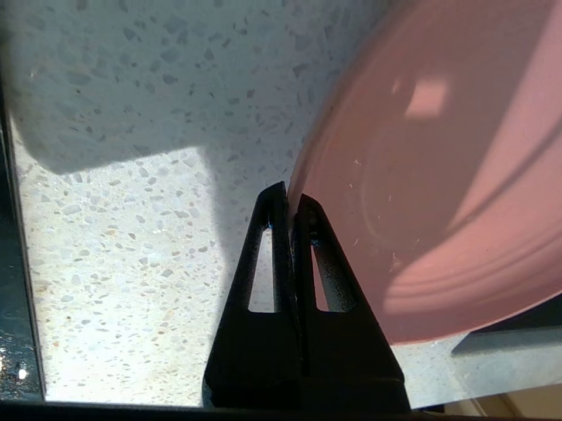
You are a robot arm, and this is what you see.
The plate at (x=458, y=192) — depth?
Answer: 18.7 centimetres
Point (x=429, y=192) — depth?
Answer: 18.0 centimetres
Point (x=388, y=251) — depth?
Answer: 19.2 centimetres
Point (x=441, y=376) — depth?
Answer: 33.3 centimetres
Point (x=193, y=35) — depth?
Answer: 10.2 centimetres
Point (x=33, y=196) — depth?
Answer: 11.5 centimetres
